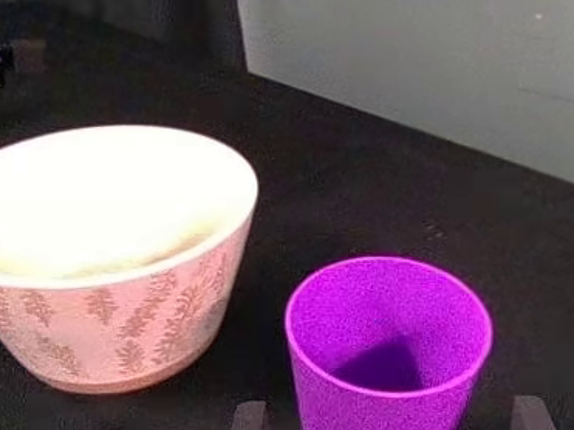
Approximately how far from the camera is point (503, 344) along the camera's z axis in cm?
30.8

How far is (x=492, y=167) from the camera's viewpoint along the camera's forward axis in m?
0.44

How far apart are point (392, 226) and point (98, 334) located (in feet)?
0.69

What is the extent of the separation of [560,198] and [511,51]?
376 mm

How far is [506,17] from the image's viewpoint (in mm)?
707

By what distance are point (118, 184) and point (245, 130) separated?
0.19 metres

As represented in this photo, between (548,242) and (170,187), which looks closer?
(170,187)

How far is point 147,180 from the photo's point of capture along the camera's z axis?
329mm

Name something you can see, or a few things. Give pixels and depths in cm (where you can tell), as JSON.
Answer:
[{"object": "cup", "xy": [387, 387]}, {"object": "bowl", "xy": [93, 243], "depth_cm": 33.4}]

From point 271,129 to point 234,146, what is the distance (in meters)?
0.04

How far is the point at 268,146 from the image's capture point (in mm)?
480

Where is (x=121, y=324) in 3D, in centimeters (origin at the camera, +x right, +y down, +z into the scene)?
(-6.1, 4.1, 23.6)

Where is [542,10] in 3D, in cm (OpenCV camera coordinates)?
(29.7, -23.9, 67.4)

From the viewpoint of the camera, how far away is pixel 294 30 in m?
0.94

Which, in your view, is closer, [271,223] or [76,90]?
[271,223]

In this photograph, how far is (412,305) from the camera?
0.22m

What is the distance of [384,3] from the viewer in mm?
812

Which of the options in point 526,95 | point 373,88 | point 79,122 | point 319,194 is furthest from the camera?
point 373,88
